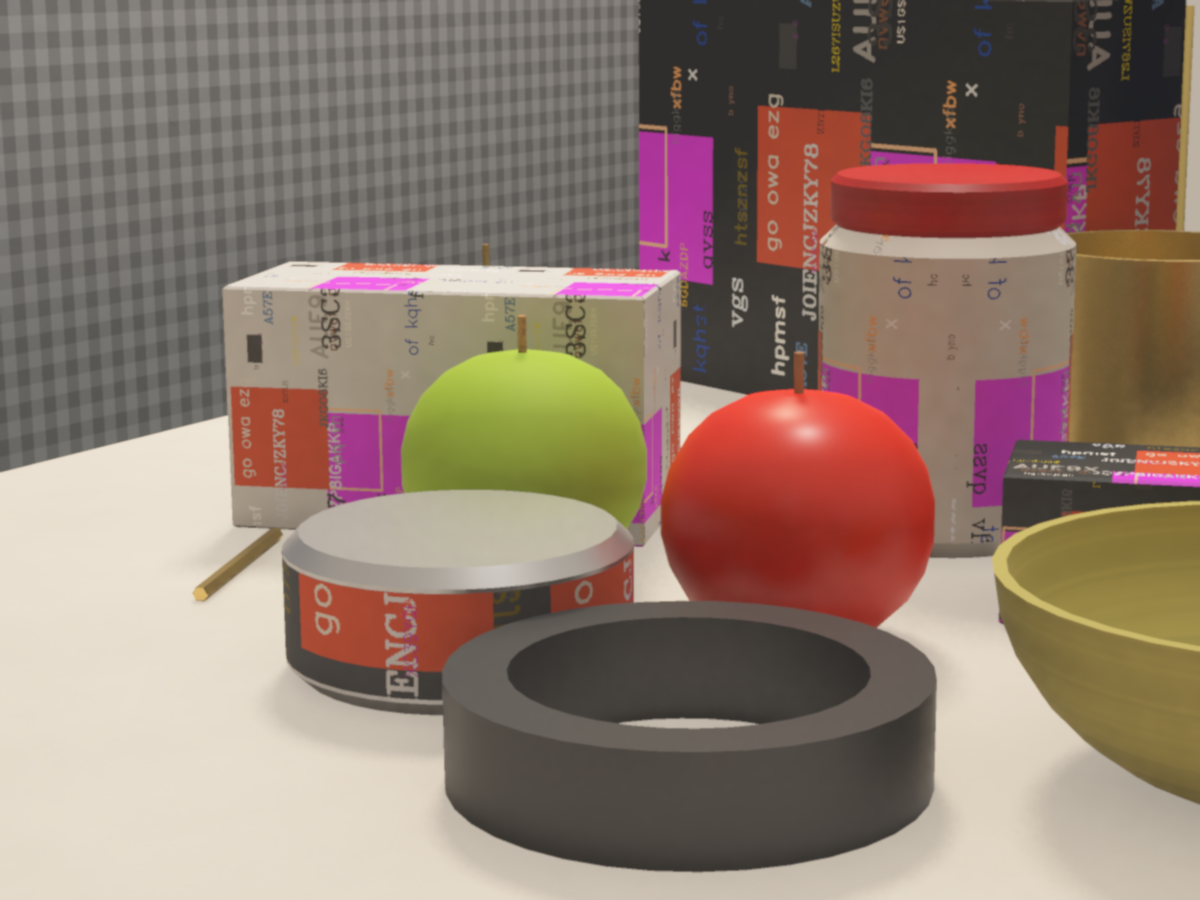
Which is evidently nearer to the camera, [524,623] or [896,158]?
[524,623]

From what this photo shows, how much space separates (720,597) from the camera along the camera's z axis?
55.9cm

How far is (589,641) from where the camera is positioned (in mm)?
515

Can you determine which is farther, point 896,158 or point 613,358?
point 896,158

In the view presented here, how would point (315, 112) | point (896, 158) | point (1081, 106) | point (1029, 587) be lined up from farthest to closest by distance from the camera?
point (315, 112) → point (896, 158) → point (1081, 106) → point (1029, 587)

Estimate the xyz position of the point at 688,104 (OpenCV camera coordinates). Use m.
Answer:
(0.035, -0.136, 0.907)

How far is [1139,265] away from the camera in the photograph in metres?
0.70

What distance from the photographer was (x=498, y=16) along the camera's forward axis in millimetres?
1301

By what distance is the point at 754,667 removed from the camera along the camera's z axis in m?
0.52

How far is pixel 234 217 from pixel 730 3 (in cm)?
34.7

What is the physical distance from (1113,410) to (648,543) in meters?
0.15

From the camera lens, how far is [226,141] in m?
1.12

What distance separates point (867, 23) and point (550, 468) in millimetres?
290

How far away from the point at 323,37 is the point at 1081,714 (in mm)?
802

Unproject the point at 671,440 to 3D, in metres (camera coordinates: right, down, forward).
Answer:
(0.022, -0.003, 0.710)

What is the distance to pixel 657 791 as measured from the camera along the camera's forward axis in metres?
0.43

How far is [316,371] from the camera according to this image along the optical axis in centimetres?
68.6
